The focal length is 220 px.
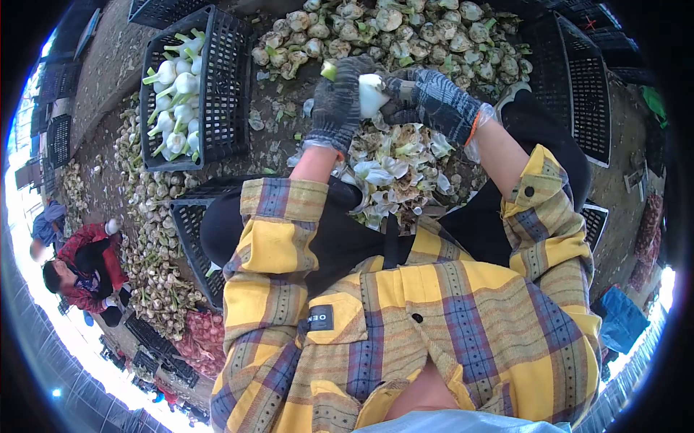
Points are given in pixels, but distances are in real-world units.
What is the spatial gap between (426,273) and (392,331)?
8.9cm

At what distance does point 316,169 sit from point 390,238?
0.191 m

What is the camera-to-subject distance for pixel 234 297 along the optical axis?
22.2cm

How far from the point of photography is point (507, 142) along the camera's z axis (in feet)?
0.612

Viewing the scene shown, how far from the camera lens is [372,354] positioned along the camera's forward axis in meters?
0.180

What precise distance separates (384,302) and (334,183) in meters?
0.330

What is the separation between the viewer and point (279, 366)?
0.159 m

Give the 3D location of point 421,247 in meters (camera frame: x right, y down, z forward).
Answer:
(0.125, 0.053, 0.338)

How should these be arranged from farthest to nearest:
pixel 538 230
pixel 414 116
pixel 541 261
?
pixel 414 116, pixel 538 230, pixel 541 261

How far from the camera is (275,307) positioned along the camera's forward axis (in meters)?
0.213

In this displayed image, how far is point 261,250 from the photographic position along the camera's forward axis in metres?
0.228

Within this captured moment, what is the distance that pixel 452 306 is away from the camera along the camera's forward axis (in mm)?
198

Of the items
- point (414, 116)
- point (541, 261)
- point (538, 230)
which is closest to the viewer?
point (541, 261)

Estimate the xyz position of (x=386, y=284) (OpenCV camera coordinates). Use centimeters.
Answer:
(5.1, 8.3, 25.2)

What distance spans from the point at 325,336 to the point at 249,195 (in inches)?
7.68

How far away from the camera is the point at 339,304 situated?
0.219 m

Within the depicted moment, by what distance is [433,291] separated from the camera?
0.737 feet

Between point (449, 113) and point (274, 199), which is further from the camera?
point (274, 199)

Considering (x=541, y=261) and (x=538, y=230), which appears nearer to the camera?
(x=541, y=261)

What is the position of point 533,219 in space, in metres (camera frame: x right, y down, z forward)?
(0.224, 0.006, 0.190)

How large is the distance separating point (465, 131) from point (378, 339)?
241 millimetres

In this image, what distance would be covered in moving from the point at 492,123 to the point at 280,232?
270 millimetres
